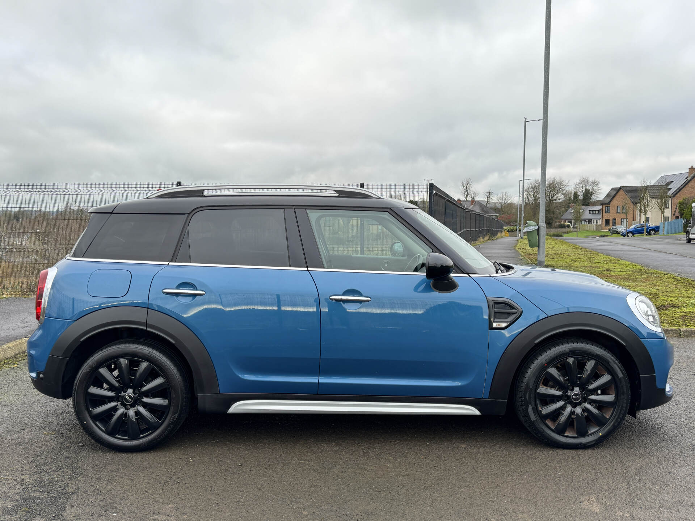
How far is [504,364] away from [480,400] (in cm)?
28

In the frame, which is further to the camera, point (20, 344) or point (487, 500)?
point (20, 344)

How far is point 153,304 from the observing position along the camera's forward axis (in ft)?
11.1

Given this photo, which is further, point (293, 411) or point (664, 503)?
point (293, 411)

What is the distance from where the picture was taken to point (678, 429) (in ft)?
12.3

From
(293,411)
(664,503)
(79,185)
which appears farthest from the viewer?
(79,185)

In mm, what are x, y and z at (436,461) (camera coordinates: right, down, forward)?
(558, 1271, 3289)

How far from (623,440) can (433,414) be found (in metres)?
1.37

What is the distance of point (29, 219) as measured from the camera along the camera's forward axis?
10008 mm

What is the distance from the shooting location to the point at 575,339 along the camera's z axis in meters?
3.38

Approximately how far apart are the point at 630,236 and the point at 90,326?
227 ft

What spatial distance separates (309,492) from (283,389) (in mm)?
680

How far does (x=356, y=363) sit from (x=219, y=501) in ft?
3.65

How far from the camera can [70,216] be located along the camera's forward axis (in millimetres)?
9992

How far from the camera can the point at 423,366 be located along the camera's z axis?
3305 millimetres

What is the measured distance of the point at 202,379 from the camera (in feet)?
11.1

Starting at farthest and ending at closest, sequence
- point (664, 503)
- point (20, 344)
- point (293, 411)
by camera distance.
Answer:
point (20, 344) → point (293, 411) → point (664, 503)

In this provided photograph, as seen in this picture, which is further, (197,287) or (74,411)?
(74,411)

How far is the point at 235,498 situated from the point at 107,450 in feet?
3.94

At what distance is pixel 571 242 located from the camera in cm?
4169

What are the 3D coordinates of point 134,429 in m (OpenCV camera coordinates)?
(-1.39, 1.10, 3.41)

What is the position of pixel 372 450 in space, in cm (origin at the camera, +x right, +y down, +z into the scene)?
(17, 126, 346)

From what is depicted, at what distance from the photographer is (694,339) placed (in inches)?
263
